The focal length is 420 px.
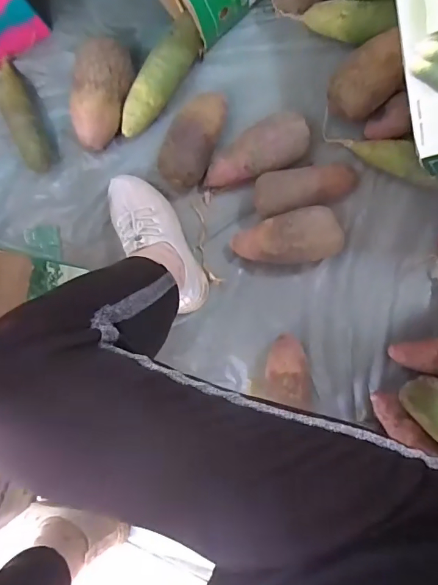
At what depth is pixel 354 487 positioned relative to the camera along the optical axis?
12.41 inches

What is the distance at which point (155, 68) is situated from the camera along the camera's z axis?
65.6 cm

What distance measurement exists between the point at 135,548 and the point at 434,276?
0.650 metres

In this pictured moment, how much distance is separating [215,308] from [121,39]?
1.557 feet

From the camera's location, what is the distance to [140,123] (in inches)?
26.99

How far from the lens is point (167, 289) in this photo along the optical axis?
1.527 ft

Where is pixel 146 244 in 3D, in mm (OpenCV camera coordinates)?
(-104, -68, 602)

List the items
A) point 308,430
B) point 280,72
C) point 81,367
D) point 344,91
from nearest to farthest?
point 81,367, point 308,430, point 344,91, point 280,72

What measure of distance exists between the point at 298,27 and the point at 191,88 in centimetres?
19.8

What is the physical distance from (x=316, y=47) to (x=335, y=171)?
0.225m

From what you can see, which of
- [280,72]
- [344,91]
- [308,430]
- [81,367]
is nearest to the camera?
[81,367]

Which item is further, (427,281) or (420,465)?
(427,281)

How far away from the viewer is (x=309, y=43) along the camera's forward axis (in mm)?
690

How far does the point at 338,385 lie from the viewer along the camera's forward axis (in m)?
0.655

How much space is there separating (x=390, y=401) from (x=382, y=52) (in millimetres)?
495

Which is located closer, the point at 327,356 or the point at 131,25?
the point at 327,356

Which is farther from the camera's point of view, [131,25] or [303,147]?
[131,25]

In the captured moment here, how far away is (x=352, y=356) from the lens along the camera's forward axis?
2.171 ft

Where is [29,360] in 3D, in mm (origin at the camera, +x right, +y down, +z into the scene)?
(-131, 47, 292)

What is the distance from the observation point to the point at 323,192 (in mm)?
634

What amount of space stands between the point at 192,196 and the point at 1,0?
1.316 feet

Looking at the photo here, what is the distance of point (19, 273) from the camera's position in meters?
0.415

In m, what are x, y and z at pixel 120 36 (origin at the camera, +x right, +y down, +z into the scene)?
(-0.166, -0.431, 0.712)
